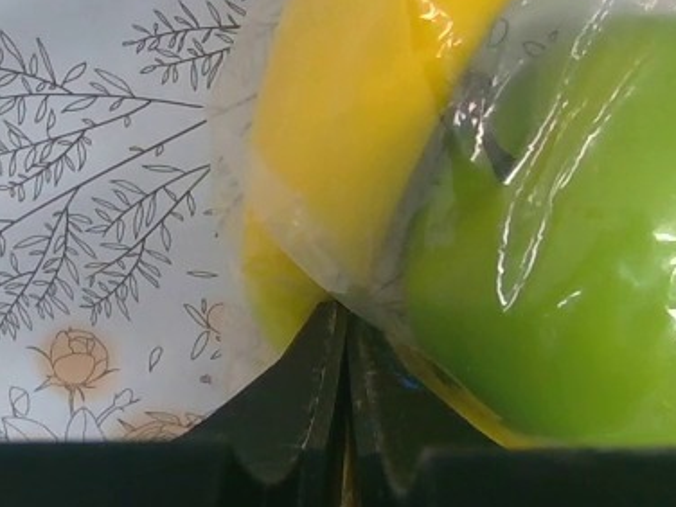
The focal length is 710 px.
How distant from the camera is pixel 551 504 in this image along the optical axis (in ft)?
0.102

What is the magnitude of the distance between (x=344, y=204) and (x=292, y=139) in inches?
0.68

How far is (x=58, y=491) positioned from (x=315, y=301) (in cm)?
12.4

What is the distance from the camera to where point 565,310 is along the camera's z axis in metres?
0.127

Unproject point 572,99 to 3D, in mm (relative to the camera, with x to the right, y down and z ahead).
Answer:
(44, -29, 132)

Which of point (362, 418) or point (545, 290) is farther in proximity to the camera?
point (545, 290)

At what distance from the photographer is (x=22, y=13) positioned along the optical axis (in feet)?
0.501

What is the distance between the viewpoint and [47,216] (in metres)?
0.175

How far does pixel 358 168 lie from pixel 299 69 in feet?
0.077

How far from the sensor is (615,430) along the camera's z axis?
12.7 centimetres

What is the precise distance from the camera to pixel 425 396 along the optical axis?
9.4 cm

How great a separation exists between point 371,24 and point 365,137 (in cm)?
2.2

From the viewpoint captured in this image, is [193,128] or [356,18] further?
[193,128]

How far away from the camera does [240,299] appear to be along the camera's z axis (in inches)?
7.18

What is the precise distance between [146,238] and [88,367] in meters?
0.045

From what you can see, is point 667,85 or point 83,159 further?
point 83,159

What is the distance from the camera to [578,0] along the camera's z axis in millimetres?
142

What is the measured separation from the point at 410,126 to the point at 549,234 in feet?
0.116

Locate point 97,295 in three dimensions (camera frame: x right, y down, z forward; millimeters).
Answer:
(-62, 11, 184)

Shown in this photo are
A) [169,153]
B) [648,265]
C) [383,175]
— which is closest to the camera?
[648,265]

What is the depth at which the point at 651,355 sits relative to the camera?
0.411 ft

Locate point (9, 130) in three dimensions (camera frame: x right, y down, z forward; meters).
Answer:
(-0.077, -0.029, 0.165)

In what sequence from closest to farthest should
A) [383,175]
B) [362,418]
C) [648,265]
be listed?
[362,418] < [648,265] < [383,175]
